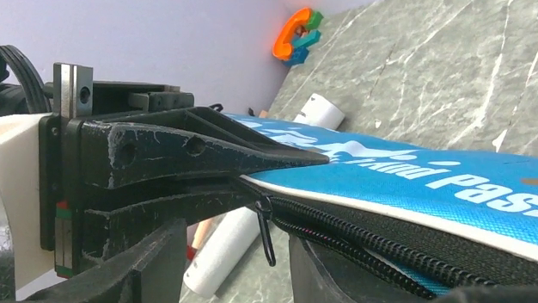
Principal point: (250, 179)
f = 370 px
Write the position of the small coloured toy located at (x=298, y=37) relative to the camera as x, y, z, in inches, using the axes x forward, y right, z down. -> (33.6, 4.3, -12.8)
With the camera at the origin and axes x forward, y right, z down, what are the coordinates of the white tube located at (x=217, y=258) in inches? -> (25.5, -2.2, 5.4)
